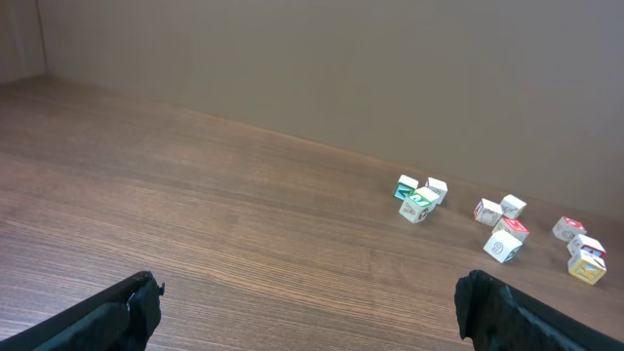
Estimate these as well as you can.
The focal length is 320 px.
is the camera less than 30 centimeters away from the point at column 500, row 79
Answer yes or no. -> No.
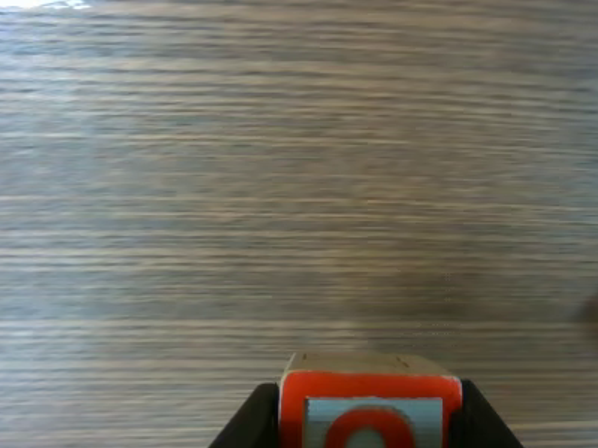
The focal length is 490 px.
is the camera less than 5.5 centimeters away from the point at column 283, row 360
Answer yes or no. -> No.
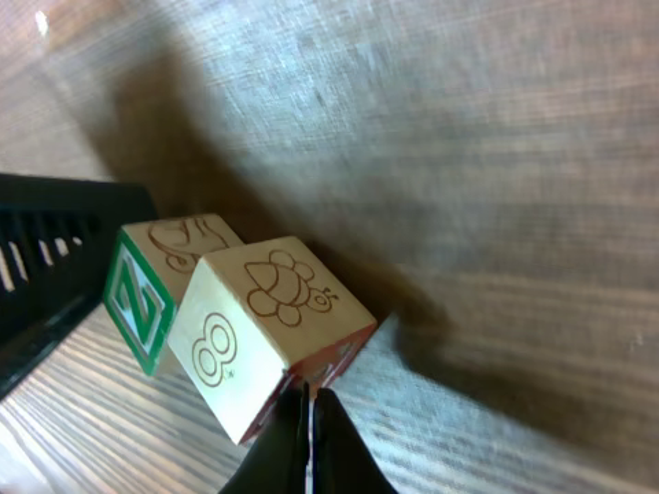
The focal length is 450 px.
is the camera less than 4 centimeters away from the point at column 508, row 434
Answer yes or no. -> No.
